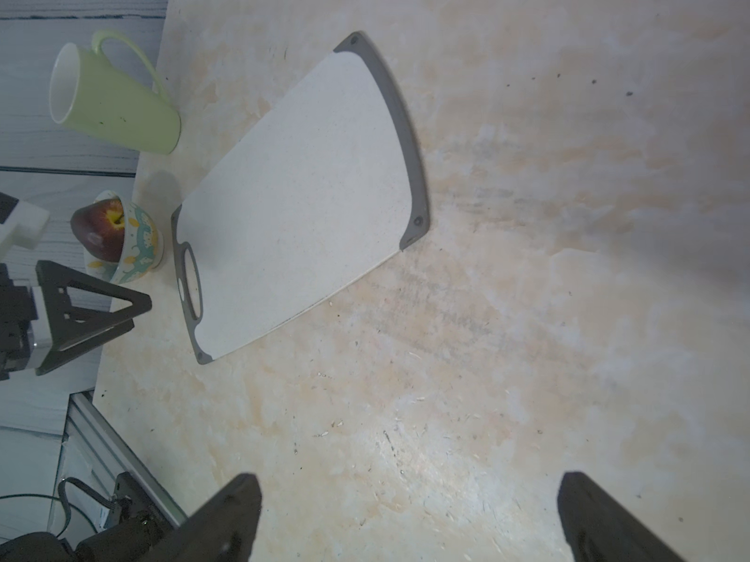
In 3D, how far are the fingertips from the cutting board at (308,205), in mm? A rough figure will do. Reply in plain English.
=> 271 millimetres, roughly.
